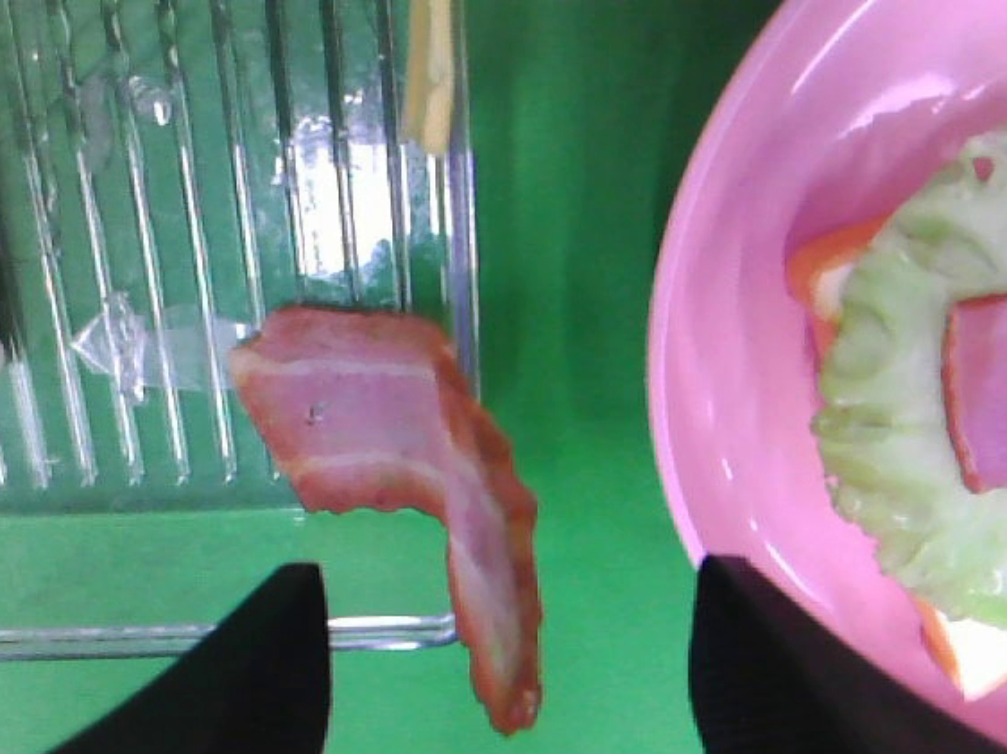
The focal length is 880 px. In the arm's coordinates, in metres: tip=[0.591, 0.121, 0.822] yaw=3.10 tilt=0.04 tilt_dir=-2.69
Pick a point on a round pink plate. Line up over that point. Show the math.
Round pink plate: pixel (853, 97)
Spot straight below the gripper: (504, 618)
Error right in the image: about 0.072 m
Error up in the image: about 0.067 m
Image right, in the arm's axes = (cos(yaw), sin(yaw)) = (cos(3.10), sin(3.10)) = (-0.999, 0.042)
Image up, in the arm's axes = (-sin(yaw), cos(yaw)) = (-0.042, -0.999)
Move = error right * image right + error up * image up = 0.072 * (-0.999, 0.042) + 0.067 * (-0.042, -0.999) = (-0.075, -0.064) m
Target = tip + move = (0.591, 0.121) + (-0.075, -0.064) = (0.516, 0.057) m
Length of the move = sqrt((-0.075)^2 + (-0.064)^2) = 0.099 m
Lined up already (within 0.02 m)? 0.099 >= 0.02, so no
